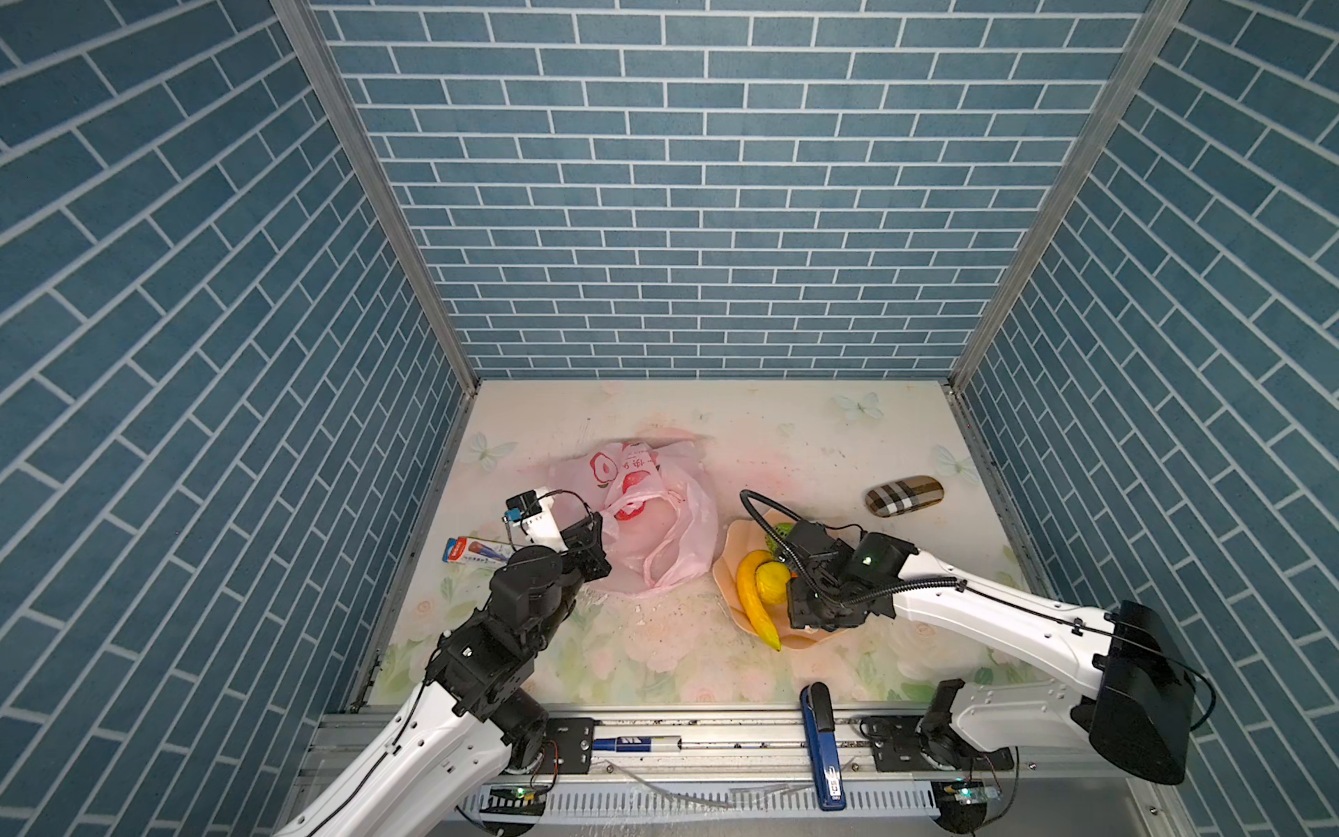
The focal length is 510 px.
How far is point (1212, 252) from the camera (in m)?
0.66
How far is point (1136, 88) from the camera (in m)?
0.78
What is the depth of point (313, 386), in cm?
75.9
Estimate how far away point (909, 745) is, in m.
0.75
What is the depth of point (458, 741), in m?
0.51
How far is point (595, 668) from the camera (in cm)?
82.5
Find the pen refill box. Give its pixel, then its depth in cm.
(455, 548), 94.1 cm
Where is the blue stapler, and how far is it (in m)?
(816, 697), 0.764 m
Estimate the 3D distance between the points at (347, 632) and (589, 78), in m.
0.95
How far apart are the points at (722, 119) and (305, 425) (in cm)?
78.1
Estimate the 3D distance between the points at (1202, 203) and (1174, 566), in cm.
48.7
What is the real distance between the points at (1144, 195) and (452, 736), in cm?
112.9
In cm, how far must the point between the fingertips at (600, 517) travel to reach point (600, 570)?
10.9
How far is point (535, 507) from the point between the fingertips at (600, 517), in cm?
12.6
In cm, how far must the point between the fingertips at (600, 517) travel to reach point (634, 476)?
15.9
